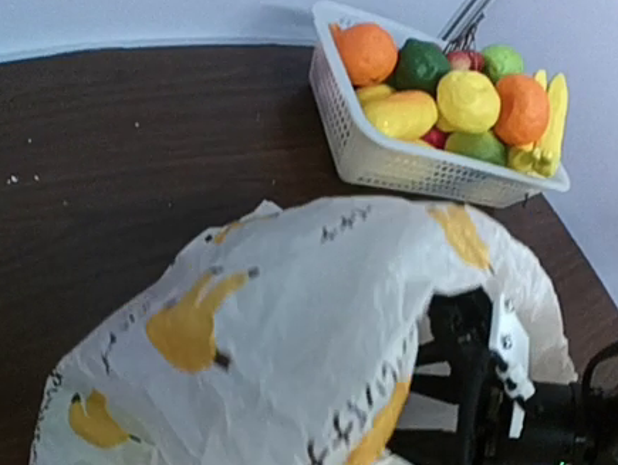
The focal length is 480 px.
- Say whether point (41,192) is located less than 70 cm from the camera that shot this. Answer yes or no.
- yes
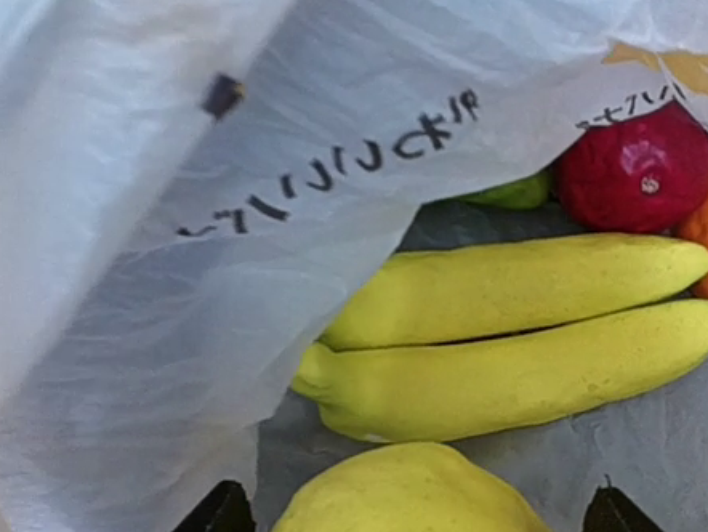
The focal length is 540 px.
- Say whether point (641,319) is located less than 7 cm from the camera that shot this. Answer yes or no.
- no
